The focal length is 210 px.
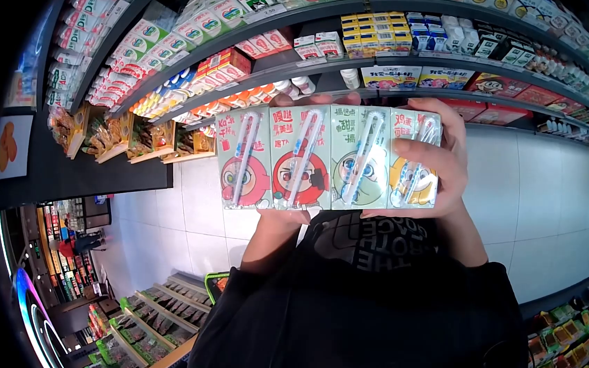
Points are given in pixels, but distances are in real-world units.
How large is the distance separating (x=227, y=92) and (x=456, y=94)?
1006 millimetres

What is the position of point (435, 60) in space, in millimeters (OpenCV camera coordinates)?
(436, -412, 495)

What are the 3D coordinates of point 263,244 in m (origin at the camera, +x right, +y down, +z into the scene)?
(-0.050, 0.095, 0.327)

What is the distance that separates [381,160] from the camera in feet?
0.542

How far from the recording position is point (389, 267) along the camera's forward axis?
0.725ft

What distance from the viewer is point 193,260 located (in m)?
1.850

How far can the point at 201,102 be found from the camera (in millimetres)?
884

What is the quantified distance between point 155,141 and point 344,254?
57.24 inches

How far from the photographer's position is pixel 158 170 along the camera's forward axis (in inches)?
72.13

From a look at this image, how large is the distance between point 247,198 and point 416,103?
0.171m

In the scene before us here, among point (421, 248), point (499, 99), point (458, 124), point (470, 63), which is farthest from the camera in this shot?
point (499, 99)

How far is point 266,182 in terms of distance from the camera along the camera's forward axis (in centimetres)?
18.0

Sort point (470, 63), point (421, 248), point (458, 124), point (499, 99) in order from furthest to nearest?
point (499, 99), point (470, 63), point (421, 248), point (458, 124)

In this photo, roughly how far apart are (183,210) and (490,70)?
7.625 ft

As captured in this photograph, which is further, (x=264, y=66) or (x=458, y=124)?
(x=264, y=66)

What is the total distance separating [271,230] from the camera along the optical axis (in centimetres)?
31.4

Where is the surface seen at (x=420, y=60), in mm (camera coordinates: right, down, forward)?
(388, -408, 513)

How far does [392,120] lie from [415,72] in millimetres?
663

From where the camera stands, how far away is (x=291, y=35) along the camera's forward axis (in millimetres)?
639

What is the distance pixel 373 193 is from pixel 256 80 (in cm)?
73.3

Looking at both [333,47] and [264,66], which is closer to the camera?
[333,47]

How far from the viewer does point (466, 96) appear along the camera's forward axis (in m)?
0.668
